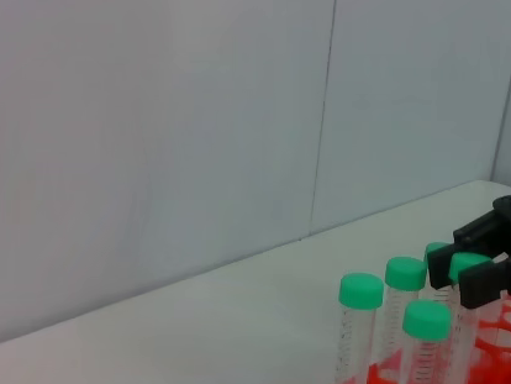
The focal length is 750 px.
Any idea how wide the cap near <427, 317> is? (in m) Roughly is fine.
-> 0.02 m
